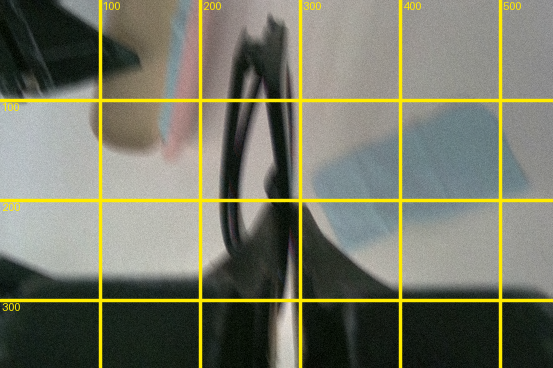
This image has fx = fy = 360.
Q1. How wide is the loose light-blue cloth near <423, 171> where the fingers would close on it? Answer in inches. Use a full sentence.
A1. A grasp on the loose light-blue cloth near <423, 171> requires a jaw opening of about 2.6in.

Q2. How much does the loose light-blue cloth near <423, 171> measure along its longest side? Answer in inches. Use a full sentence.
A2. Measured along its longest side, the loose light-blue cloth near <423, 171> is about 5.3in.

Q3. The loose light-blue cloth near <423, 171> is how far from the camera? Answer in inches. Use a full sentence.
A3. Seen from the camera, the loose light-blue cloth near <423, 171> lies at a depth of 10.1in.

